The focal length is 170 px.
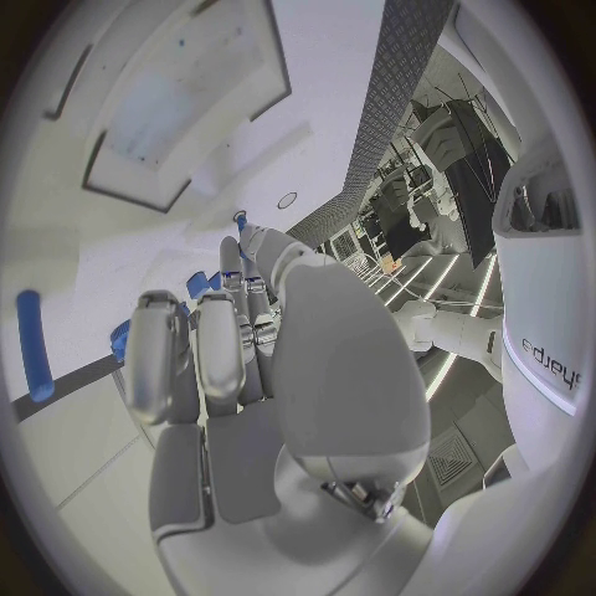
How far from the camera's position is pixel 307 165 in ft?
0.42

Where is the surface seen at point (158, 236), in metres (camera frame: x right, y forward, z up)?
(-0.089, 0.088, 0.032)

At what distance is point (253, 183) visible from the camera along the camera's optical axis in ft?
0.35

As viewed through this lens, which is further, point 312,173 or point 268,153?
point 312,173

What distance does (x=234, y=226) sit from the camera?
0.14m

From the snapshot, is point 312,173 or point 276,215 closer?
point 312,173

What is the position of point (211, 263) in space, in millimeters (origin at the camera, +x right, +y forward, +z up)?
(-89, 172, 29)

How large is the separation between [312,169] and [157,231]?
131 millimetres

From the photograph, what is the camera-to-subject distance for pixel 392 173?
1586 millimetres

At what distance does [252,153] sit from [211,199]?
0.116 ft

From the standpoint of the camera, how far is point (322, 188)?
7.28 inches

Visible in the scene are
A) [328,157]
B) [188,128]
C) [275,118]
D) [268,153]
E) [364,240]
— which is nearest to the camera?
[188,128]

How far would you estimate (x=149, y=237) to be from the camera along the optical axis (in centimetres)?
8.3

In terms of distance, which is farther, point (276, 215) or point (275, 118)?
point (276, 215)

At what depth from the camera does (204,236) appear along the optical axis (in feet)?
0.41

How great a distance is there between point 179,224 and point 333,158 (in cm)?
14.2

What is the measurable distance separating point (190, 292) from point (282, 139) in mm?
152

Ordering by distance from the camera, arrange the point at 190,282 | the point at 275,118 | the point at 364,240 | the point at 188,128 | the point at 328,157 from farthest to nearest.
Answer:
the point at 364,240 → the point at 190,282 → the point at 328,157 → the point at 275,118 → the point at 188,128

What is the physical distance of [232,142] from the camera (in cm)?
6.8

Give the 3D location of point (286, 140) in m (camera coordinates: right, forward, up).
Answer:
(-0.004, 0.089, 0.079)

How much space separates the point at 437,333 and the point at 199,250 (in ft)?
1.83

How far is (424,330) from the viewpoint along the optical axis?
1.258ft

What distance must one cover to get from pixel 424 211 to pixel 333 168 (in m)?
2.78
